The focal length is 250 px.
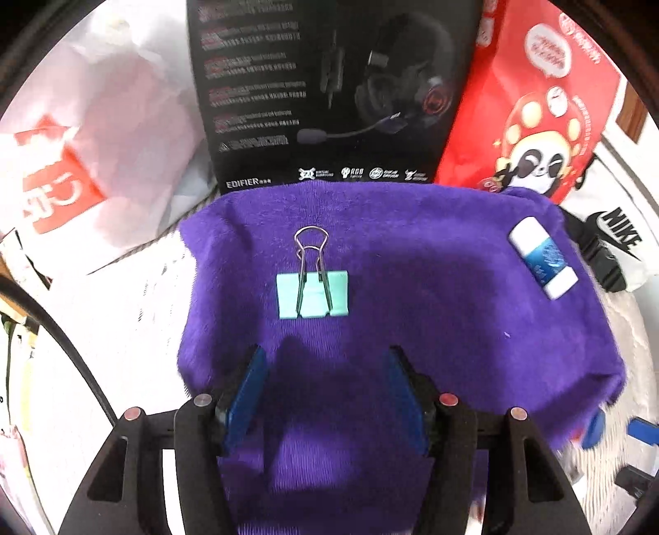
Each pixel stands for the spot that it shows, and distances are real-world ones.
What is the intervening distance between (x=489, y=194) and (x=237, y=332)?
23.1 centimetres

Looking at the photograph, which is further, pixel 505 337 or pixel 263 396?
pixel 505 337

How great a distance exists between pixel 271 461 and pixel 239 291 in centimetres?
9.6

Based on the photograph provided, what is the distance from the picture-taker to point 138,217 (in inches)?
5.99

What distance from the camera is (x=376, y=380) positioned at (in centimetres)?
13.5

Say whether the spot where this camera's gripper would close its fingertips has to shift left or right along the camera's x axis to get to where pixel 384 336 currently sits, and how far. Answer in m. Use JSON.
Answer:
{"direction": "right", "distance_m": 0.036}

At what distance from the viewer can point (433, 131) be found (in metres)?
0.174

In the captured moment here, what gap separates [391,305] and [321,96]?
0.157 meters

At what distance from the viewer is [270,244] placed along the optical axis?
6.69 inches

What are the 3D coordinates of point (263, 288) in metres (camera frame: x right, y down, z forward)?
(-0.039, 0.002, 0.158)

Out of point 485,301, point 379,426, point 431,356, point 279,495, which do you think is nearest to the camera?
point 279,495

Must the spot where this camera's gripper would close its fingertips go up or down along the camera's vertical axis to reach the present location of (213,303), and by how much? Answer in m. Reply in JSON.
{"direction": "up", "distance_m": 0.026}

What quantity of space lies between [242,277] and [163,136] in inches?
4.78

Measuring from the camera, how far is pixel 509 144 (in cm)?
16.0

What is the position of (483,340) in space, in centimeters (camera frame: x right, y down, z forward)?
(11.1, 3.9, 14.8)

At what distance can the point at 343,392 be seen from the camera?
13.1cm

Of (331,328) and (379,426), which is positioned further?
(331,328)

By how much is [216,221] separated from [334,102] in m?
0.121

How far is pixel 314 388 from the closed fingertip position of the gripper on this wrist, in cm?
2.3

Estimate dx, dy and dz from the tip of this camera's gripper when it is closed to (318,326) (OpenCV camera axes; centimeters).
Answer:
(-0.3, -1.0, 2.0)

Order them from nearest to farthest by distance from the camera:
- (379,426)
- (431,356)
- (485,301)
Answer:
(379,426), (431,356), (485,301)

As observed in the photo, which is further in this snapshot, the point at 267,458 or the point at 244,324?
the point at 244,324

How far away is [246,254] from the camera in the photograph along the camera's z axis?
0.511 feet

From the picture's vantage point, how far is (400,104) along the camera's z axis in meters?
0.153

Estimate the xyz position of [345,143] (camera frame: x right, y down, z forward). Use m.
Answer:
(0.017, -0.116, 0.183)

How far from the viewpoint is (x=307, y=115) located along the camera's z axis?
0.157 m

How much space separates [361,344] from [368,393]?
0.030m
